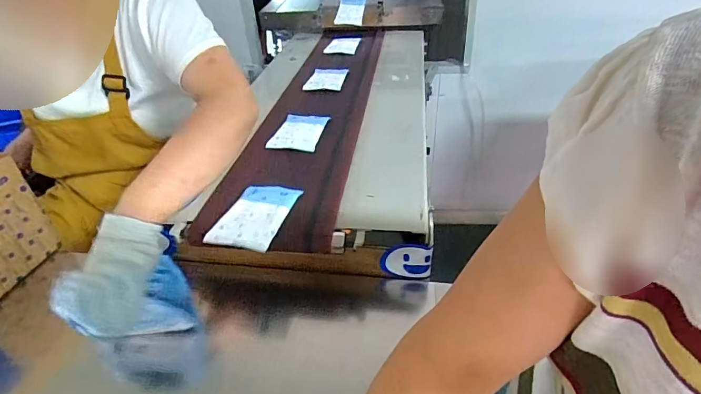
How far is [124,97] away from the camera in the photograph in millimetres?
654

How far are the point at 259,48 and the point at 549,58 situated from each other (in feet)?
3.62

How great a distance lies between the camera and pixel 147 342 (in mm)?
523

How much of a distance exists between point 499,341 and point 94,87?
2.287 ft

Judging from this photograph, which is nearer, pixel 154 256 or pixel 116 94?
pixel 154 256

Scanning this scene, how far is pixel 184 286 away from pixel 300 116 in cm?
40.8

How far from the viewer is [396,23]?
51.31 inches

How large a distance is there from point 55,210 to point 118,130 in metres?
0.23

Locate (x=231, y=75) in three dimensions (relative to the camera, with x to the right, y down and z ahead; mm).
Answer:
(-168, -171, 577)

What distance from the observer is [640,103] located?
0.19 metres

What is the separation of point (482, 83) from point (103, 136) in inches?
49.68

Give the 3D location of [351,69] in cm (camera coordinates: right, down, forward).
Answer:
(0.3, -33.3, 106.4)

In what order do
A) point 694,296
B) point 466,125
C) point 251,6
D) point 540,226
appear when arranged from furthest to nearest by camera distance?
1. point 466,125
2. point 251,6
3. point 540,226
4. point 694,296

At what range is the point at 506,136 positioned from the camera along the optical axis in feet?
5.33

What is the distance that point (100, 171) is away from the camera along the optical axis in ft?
2.40

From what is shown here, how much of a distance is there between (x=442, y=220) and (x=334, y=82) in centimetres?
100.8

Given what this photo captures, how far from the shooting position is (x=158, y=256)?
49.6 cm

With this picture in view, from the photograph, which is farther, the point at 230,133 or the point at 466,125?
the point at 466,125

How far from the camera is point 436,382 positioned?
11.45 inches

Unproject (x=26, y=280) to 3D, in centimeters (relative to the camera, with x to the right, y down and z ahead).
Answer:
(-49.1, 12.6, 62.0)

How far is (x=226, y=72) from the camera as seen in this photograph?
0.57 metres

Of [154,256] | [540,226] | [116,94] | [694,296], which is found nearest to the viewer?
[694,296]

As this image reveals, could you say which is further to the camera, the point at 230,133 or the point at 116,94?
the point at 116,94
